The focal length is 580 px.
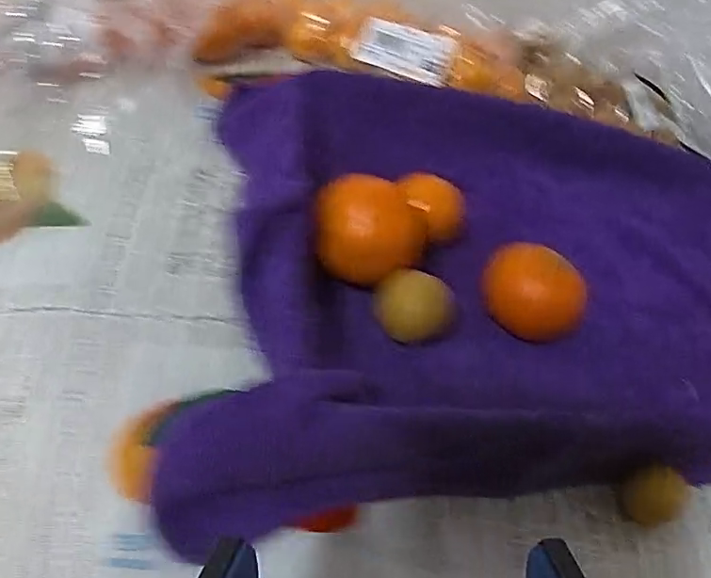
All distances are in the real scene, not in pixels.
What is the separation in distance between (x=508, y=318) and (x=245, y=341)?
101mm

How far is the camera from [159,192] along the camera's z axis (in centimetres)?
26.0

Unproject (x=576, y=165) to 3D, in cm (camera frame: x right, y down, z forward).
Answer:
(12.9, -7.8, 32.5)

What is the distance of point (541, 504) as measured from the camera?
0.188 m

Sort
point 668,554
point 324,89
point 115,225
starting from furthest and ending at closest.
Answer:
point 324,89
point 115,225
point 668,554

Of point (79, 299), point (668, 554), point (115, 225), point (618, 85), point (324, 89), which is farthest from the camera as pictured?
point (618, 85)

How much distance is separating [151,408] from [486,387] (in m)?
0.121

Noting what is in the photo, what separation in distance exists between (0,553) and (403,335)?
6.23 inches

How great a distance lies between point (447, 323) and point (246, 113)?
15.8 cm

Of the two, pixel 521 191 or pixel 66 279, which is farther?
pixel 521 191

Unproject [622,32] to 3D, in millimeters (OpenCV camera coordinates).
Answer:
(181, -191, 355)

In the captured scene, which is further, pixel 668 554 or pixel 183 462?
pixel 668 554

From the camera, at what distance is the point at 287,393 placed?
15.4 cm

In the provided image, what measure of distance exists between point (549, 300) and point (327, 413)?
107 mm

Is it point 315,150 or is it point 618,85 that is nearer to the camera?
point 315,150

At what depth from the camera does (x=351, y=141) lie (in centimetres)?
28.6

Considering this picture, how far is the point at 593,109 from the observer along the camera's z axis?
36.5 cm

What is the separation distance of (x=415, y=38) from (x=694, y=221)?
21.5cm

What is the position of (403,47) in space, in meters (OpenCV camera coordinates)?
(0.029, -0.161, 0.360)

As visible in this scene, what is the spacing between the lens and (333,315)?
212 millimetres

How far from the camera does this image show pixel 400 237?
0.712 ft

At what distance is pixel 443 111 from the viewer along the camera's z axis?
0.993 feet

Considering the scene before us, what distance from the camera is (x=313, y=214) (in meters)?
0.215
